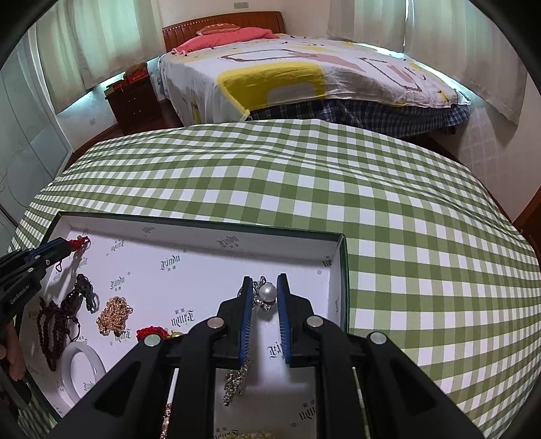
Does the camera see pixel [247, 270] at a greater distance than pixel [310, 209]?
No
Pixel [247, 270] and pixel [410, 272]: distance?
Around 0.134 metres.
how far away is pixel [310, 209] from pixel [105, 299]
Straight line: 0.205 metres.
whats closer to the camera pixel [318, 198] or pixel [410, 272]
That's pixel [410, 272].
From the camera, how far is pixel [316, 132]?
Its depth is about 0.280 metres.
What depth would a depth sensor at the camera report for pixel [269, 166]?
About 0.198 metres.
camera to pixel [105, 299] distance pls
About 0.141 metres from the camera.
